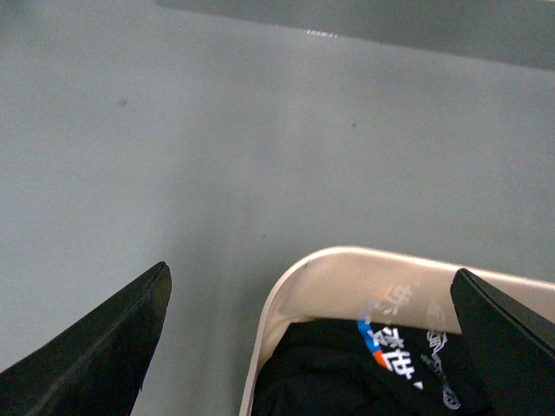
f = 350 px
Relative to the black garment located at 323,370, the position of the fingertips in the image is higher.
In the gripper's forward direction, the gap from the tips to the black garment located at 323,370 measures 13.1 centimeters.
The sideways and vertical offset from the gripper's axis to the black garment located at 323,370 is 3.4 centimeters right and 22.8 centimeters down.
